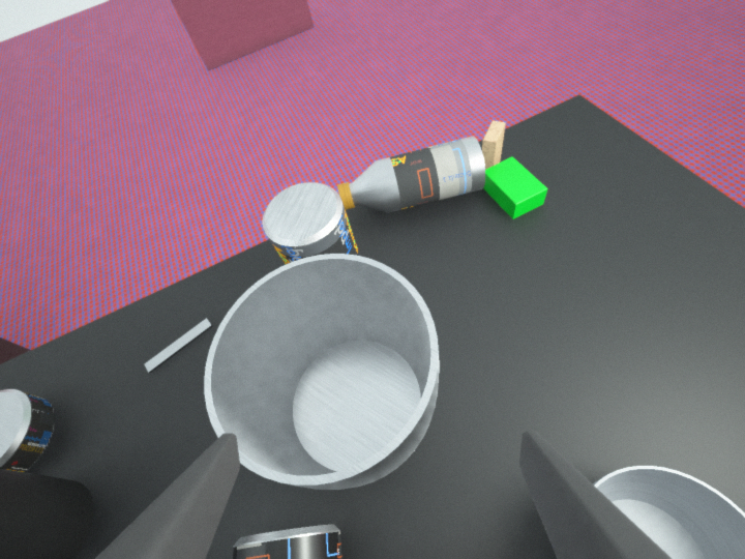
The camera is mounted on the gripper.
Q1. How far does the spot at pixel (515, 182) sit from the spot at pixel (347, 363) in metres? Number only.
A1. 0.268

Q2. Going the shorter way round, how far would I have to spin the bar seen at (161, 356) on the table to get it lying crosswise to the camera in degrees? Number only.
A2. 40

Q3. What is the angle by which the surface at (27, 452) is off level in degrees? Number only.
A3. 90

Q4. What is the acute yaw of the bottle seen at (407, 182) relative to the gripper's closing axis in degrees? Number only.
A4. 10

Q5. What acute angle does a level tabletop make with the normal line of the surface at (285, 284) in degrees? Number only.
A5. 0

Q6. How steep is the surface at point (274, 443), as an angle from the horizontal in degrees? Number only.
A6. 83

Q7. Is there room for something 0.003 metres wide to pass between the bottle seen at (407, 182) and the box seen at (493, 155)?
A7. Yes.

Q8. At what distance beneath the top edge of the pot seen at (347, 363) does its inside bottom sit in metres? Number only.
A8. 0.123

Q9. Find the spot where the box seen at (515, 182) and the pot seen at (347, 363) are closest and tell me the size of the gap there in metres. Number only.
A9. 0.190

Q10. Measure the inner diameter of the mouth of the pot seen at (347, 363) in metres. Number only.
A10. 0.144

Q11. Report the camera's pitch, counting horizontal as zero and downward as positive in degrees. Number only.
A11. 57

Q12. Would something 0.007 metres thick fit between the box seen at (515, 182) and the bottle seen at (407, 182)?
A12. No.

